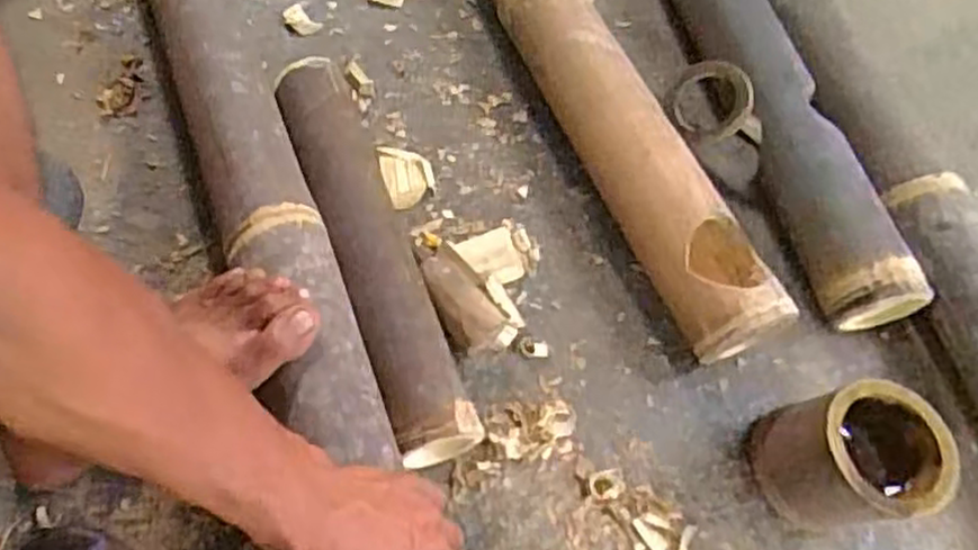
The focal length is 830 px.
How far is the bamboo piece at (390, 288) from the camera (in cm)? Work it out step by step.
Endpoints: (306, 57), (449, 462)
Actual size ~ 35.8 cm
Size in pixels = sqrt((449 - 306)**2 + (462 - 57)**2) = 430 px
Distance from the camera = focal length * actual size / size in pixels = 830 * 35.8 / 430 = 69.1 cm
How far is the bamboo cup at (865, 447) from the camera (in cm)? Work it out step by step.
Endpoints: (745, 455), (960, 455)
Actual size ~ 15.5 cm
Size in pixels = 960 - 745 = 215 px
Distance from the camera = focal length * actual size / size in pixels = 830 * 15.5 / 215 = 59.8 cm
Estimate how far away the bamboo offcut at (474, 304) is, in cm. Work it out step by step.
Endpoints: (443, 241), (495, 351)
Actual size ~ 10.0 cm
Size in pixels = sqrt((495 - 443)**2 + (351 - 241)**2) = 122 px
Distance from the camera = focal length * actual size / size in pixels = 830 * 10.0 / 122 = 68.0 cm
